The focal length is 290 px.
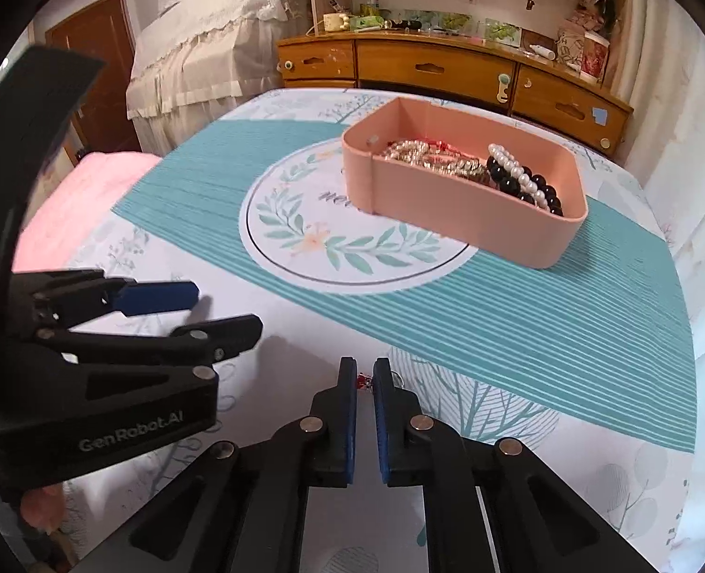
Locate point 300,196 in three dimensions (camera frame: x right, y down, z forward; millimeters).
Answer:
(-43, -73, 224)

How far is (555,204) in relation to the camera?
0.597ft

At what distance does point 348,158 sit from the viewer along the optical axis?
177mm

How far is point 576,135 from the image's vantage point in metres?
0.54

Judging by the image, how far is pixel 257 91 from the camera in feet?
3.12

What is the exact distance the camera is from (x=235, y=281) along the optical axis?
178 millimetres

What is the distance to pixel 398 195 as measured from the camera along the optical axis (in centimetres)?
17.8

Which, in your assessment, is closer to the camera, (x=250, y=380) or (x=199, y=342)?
(x=199, y=342)

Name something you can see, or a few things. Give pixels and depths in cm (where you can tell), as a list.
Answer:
- small trinket (363, 381)
- pink box (467, 209): 15.9 cm
- black-and-pearl bracelet (522, 179)

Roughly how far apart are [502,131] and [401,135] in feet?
0.34

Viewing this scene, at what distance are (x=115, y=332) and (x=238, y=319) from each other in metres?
0.14

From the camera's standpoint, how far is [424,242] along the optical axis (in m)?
0.18

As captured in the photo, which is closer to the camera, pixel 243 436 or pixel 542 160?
pixel 243 436

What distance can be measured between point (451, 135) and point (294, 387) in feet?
0.84

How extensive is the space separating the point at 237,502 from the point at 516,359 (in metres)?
0.14

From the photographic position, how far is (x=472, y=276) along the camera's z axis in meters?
0.16

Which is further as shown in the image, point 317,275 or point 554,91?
point 554,91

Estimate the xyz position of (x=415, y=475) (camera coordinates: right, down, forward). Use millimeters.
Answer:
(16, 50, 63)
